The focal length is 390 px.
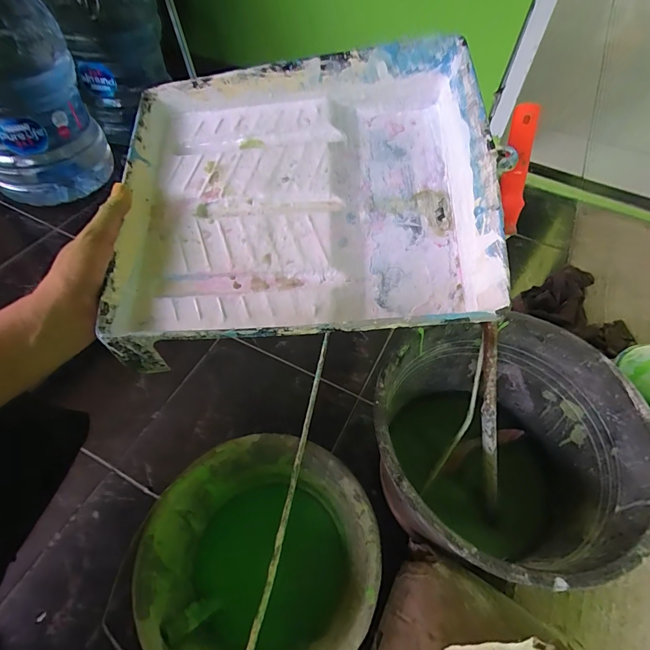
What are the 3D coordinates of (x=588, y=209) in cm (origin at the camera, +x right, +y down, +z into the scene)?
(70.2, -30.9, 102.9)

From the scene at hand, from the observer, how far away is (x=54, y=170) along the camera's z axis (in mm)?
838

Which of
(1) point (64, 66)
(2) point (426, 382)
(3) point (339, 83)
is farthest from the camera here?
(1) point (64, 66)

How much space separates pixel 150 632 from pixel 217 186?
450 millimetres

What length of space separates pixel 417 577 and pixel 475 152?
1.476 feet

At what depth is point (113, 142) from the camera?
0.974 meters

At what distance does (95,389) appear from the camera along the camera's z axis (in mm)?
681

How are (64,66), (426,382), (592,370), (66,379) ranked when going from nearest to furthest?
(592,370) → (426,382) → (66,379) → (64,66)

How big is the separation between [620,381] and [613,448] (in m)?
0.082

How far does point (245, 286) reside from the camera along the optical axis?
0.373 metres

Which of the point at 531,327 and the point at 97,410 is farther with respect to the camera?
the point at 97,410

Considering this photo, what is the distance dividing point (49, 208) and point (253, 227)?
71.0 centimetres

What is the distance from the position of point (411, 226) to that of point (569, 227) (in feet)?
2.729

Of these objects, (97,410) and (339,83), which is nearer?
(339,83)

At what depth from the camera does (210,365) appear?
28.83 inches

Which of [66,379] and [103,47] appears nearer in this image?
[66,379]

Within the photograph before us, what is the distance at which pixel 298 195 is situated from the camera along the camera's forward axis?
0.393 metres

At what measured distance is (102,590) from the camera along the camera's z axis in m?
0.531

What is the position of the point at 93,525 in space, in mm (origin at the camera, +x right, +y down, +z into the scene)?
(-345, 299, 576)

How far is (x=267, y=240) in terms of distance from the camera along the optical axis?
379 mm

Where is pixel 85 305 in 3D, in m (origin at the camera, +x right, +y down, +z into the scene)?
(-0.210, -0.017, 0.339)

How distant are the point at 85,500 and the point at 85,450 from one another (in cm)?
7.8

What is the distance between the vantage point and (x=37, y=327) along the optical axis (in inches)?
12.85
